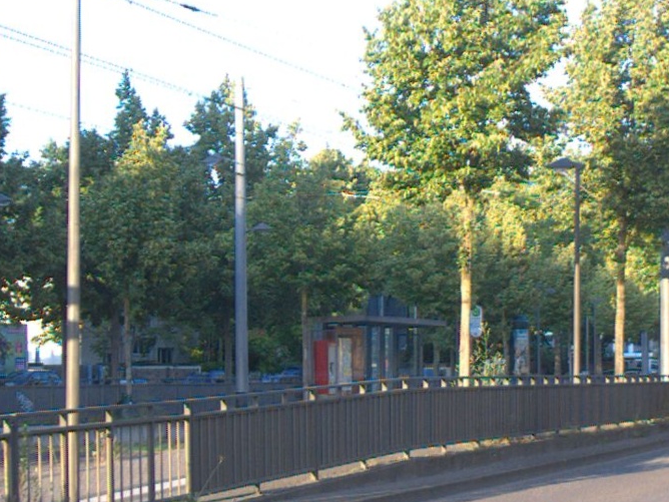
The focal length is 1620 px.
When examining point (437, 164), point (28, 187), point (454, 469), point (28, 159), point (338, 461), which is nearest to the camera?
point (338, 461)

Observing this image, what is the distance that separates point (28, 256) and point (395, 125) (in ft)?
101

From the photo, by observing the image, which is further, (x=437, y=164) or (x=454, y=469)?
(x=437, y=164)

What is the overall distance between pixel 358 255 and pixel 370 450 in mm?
27405

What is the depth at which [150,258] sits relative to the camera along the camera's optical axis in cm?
3620

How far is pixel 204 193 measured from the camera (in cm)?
6078

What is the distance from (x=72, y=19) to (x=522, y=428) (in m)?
13.0

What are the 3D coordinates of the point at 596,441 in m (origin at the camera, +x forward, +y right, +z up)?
(27.96, 4.54, -3.14)

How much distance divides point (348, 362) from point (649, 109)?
19.4 metres

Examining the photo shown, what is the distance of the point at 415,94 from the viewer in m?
24.0

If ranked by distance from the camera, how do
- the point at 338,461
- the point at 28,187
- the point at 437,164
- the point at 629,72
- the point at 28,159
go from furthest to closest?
the point at 28,187
the point at 28,159
the point at 629,72
the point at 437,164
the point at 338,461

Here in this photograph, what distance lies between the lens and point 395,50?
23511mm

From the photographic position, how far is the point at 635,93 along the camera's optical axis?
32537 mm

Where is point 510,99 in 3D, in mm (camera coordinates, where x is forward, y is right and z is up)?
(24296, 2618, 2140)

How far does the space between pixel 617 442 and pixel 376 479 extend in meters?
12.1

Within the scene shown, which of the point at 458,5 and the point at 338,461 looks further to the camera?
the point at 458,5

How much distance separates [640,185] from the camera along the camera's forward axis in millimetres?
32526

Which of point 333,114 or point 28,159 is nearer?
point 333,114

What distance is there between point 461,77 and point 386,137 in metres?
1.90

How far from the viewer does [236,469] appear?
1559cm

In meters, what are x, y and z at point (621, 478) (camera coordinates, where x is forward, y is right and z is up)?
(22.58, 4.02, -3.04)

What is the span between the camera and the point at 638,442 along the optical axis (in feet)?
97.7

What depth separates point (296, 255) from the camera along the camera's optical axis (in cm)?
4671
